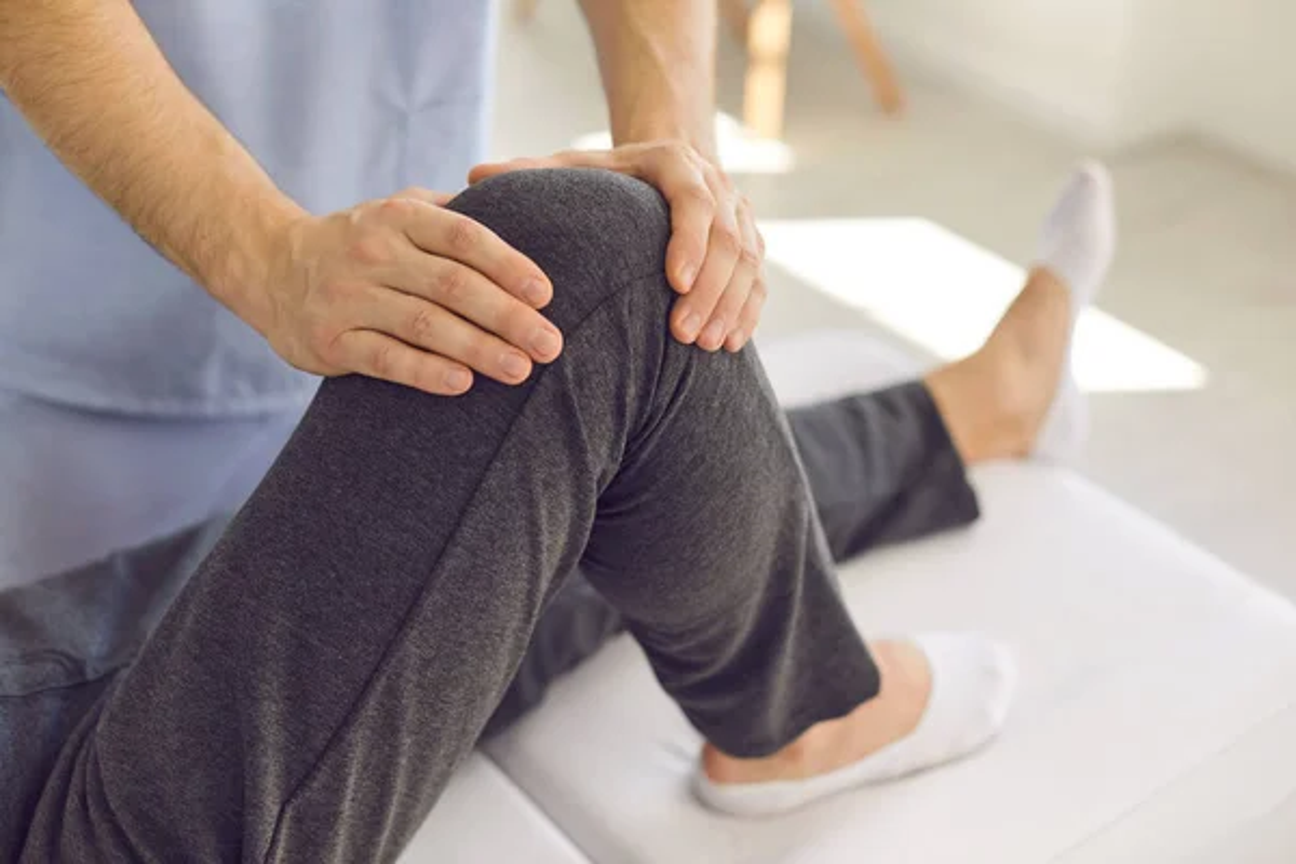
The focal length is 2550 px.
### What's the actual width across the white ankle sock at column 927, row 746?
0.09 m

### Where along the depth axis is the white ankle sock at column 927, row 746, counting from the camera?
1.68 m

